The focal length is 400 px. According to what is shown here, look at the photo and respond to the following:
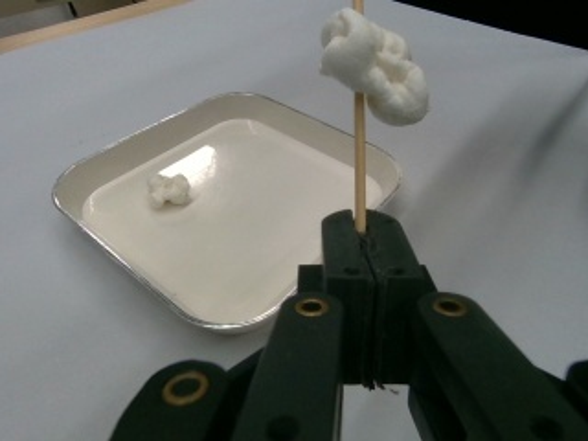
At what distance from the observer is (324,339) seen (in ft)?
0.207

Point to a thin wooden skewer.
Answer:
(359, 153)

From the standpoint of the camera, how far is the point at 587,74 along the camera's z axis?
364mm

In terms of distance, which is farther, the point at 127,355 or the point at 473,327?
the point at 127,355

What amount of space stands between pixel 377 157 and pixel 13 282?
0.662 ft

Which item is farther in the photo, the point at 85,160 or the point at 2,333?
the point at 85,160

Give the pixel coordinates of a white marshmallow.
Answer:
(377,63)

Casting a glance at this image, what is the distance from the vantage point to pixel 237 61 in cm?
37.1

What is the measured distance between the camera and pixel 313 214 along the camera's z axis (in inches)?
8.91

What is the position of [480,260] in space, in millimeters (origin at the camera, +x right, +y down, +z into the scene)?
(99, 21, 206)

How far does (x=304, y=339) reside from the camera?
0.063m

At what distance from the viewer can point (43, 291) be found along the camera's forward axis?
192mm

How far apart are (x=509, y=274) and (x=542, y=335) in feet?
0.113

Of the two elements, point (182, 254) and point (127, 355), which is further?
point (182, 254)

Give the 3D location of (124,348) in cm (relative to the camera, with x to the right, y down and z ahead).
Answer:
(-7.2, 5.4, 17.2)

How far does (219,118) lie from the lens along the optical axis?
0.288 meters

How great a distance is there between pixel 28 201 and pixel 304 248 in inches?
6.36

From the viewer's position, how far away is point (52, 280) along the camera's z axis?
19.7 cm

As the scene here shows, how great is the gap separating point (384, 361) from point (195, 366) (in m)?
0.038
